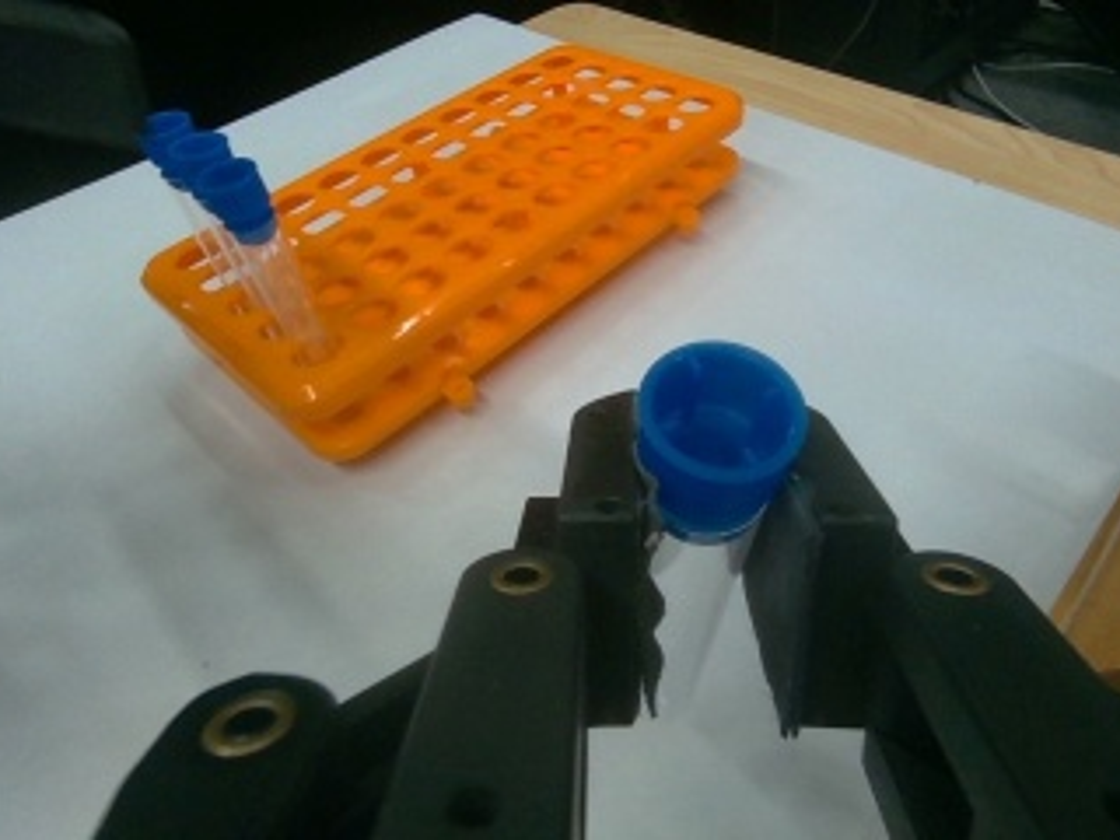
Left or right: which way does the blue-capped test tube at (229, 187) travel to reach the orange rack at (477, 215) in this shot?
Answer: right
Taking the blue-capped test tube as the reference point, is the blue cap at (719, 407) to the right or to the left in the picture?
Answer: right
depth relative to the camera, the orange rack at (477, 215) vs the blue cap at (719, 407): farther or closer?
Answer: farther
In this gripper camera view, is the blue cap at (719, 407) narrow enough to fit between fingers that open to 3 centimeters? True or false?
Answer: true
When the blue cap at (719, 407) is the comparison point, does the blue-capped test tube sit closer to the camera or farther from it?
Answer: farther
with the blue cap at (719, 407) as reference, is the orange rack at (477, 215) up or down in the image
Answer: up
